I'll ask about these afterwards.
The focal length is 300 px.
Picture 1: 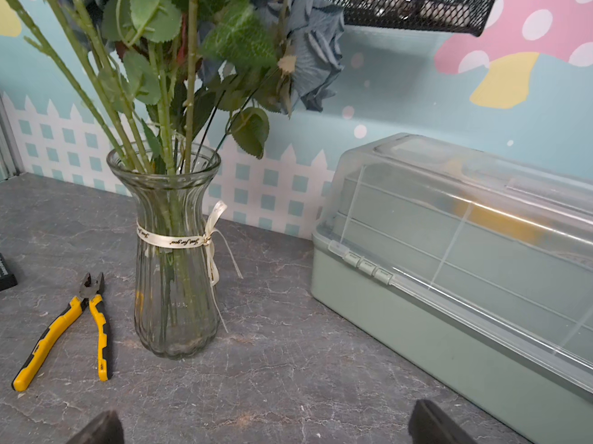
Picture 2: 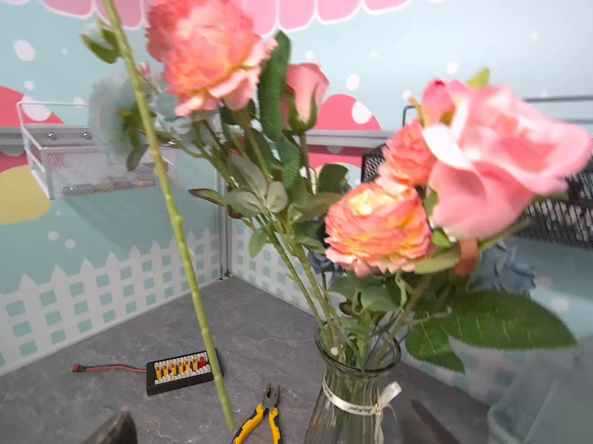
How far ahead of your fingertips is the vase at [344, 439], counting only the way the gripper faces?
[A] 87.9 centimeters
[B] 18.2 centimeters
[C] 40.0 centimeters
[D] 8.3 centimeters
B
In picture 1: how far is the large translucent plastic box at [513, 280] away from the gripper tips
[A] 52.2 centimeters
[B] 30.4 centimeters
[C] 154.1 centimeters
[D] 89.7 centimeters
B
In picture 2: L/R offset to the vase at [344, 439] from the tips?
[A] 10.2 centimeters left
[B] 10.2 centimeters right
B
